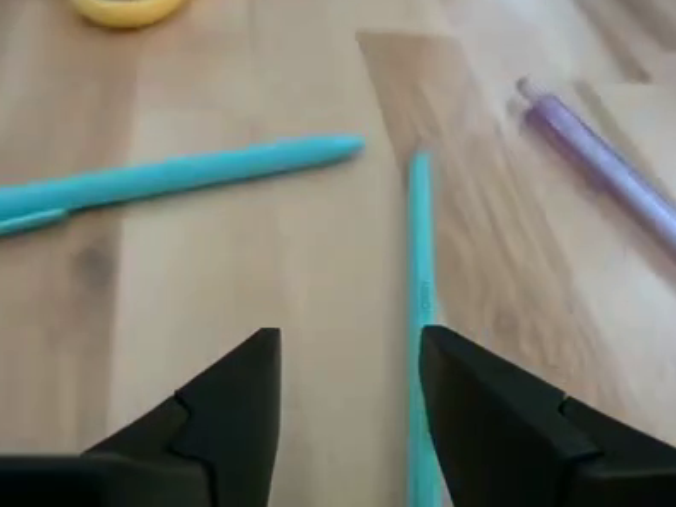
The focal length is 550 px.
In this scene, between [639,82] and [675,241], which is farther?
[639,82]

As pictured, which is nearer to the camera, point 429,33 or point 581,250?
point 581,250

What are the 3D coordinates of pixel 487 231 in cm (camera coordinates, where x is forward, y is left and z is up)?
(17.8, -4.7, 0.7)

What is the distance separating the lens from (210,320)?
0.459ft

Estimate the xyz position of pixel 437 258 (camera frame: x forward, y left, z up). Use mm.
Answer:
(167, -29, -2)

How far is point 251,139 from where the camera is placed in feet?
0.60

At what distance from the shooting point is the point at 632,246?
0.18 metres

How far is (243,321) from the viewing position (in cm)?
14.2

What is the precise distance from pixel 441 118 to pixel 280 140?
0.06m

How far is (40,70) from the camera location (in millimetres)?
186

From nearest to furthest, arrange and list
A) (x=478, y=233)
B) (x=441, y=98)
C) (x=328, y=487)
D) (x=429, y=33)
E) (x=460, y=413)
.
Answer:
(x=460, y=413)
(x=328, y=487)
(x=478, y=233)
(x=441, y=98)
(x=429, y=33)

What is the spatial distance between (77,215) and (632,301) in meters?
0.17

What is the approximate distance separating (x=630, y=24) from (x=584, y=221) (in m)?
0.15

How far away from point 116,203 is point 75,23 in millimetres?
95

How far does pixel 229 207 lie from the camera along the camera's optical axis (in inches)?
6.46

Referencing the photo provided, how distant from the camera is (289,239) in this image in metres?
0.16

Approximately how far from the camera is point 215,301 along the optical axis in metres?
0.14

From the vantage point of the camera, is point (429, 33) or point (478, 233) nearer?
point (478, 233)

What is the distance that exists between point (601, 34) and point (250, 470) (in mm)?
277

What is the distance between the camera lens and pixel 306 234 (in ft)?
0.54

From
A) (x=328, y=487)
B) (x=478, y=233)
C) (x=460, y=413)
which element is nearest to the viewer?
(x=460, y=413)

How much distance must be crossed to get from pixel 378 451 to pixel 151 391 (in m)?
0.05

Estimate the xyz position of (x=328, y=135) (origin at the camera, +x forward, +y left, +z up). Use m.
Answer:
(0.192, 0.004, 0.041)
